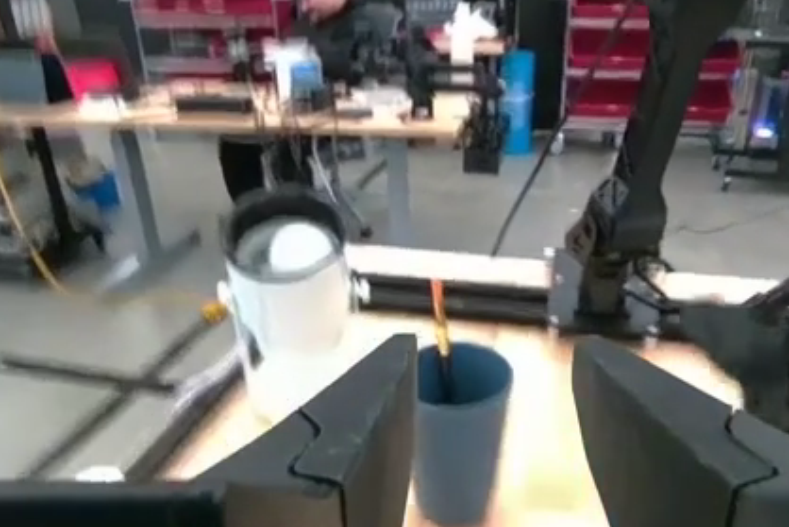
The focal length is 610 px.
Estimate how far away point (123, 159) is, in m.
2.67
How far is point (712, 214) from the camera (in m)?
3.35
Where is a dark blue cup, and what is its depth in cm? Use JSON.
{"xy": [461, 416], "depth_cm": 39.7}
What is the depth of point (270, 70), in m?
2.42
